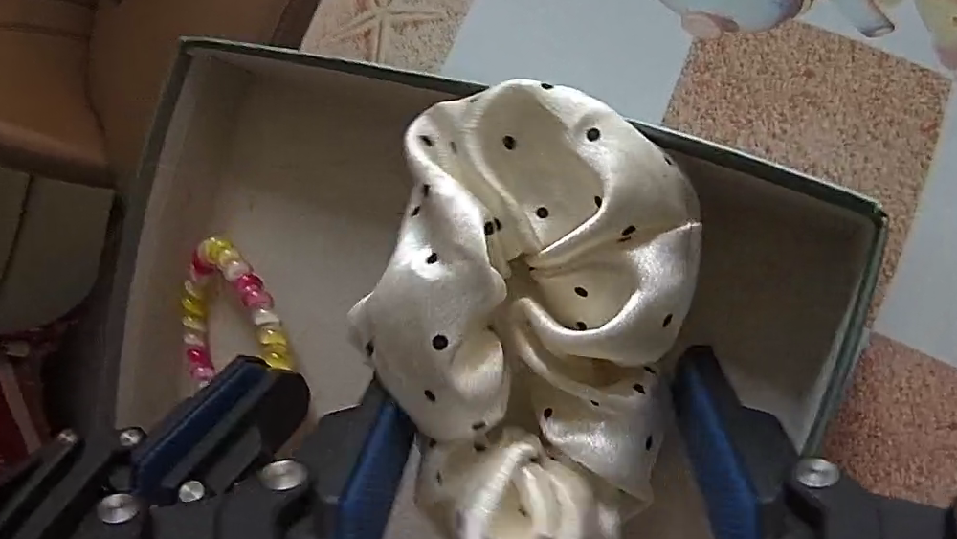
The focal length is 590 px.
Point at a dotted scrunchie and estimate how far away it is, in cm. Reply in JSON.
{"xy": [544, 269], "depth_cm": 10.3}
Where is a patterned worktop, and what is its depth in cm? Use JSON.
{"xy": [754, 97], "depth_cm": 13.4}
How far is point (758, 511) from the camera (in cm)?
7.1
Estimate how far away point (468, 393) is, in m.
0.097
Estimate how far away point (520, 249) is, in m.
0.104
